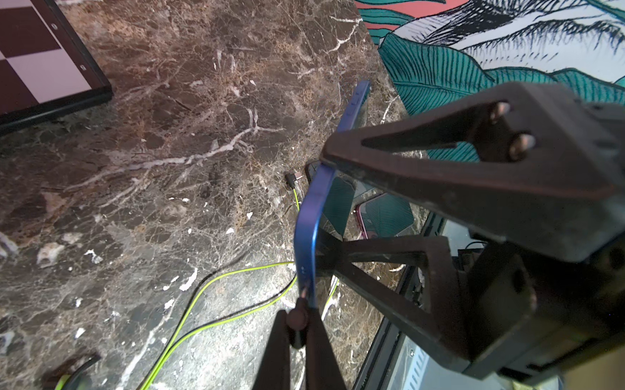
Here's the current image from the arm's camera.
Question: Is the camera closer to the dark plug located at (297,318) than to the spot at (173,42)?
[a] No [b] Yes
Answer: [b] Yes

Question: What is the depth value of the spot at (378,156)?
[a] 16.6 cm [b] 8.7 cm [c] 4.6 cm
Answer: [b] 8.7 cm

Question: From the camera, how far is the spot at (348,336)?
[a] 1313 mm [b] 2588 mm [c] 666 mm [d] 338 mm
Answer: [d] 338 mm

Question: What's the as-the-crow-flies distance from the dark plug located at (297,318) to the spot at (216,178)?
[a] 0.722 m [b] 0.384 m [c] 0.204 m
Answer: [c] 0.204 m

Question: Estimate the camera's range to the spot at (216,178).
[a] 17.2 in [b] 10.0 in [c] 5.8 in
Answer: [b] 10.0 in

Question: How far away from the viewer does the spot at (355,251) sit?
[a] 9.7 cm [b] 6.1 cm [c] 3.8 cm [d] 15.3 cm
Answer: [d] 15.3 cm

